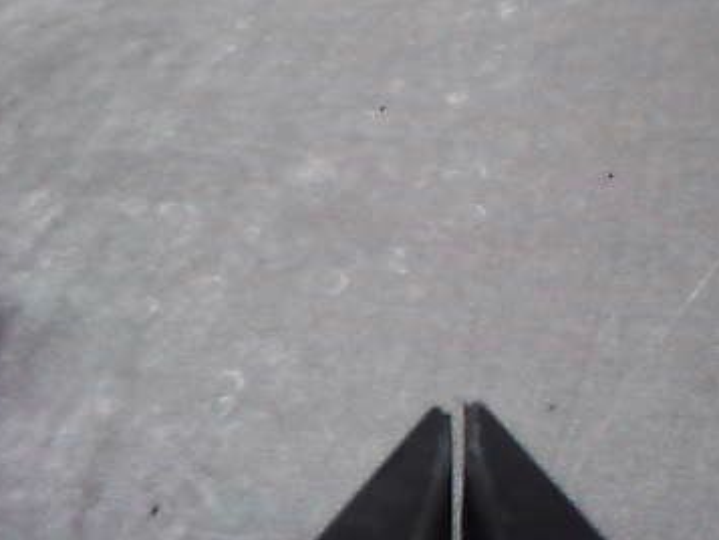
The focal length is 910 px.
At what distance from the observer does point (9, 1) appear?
0.650 meters

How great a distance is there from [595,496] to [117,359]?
203 mm

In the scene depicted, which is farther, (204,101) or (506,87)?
(204,101)

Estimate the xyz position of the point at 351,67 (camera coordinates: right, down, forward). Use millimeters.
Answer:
(-5, -116, 518)

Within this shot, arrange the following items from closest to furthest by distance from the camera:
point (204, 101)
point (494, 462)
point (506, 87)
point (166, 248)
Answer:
point (494, 462) < point (166, 248) < point (506, 87) < point (204, 101)

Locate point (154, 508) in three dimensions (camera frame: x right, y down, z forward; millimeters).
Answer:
(-72, 85, 341)

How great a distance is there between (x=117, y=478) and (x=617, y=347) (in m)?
0.193

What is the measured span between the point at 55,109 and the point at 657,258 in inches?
13.94

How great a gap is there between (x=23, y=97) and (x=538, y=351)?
0.362m

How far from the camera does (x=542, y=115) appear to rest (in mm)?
455

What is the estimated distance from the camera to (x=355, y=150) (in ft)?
1.524

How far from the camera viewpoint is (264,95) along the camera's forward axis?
514 mm

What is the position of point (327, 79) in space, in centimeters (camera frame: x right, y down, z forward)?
(-1.8, -10.8, 51.5)

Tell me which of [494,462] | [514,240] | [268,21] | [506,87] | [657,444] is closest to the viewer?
[494,462]

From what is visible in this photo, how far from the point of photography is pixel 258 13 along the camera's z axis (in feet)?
1.907

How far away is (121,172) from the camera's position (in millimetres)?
486

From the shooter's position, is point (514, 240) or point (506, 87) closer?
point (514, 240)

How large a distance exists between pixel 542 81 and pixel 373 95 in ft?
0.303

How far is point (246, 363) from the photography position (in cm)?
37.9

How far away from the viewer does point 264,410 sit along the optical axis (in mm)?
361

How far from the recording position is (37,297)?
43.1 cm

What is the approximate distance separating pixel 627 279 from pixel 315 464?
146 mm
